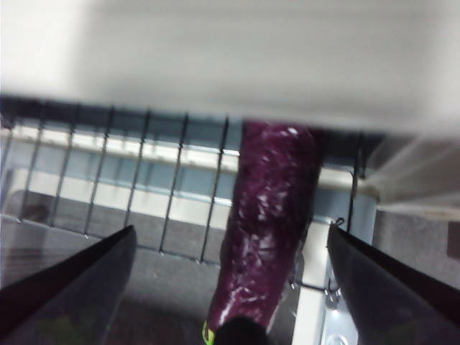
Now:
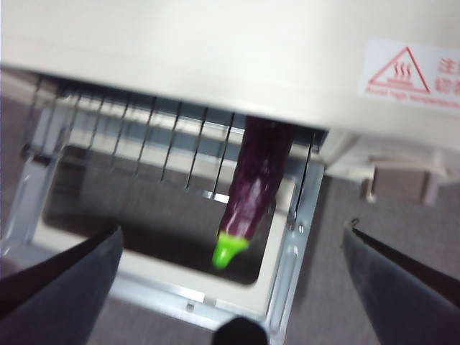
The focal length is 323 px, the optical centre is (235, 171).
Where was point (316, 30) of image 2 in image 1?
out of view
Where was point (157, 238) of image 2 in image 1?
[141, 311]
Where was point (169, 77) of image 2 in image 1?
out of view
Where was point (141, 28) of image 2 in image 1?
out of view
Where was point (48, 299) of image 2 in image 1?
on the gripper
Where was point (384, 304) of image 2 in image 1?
on the gripper
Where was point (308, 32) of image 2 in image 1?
out of view
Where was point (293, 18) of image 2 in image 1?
out of view
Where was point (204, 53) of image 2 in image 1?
out of view
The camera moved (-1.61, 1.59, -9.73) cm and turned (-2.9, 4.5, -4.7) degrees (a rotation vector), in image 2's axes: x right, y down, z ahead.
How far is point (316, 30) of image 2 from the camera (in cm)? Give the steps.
Same point in image 1: out of view, so can't triangulate
Depth ≈ 12.1 cm
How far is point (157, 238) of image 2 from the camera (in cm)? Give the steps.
Same point in image 1: (141, 311)
Lens distortion: small
Without the rotation = (141, 311) rotated by (2.9, -4.5, 4.7) degrees = (104, 286)
Shift in x = 104 - 157 = -53 px
Pixels from centre = 104 - 235 = -131 px
Depth = (focal length × move right - pixels from centre × move ahead) / shift = (323 × (-1.61) - (-131) × (-9.73)) / (-53) = (-520.03 - 1274.63) / (-53) = -1794.66 / (-53) = 33.9 cm
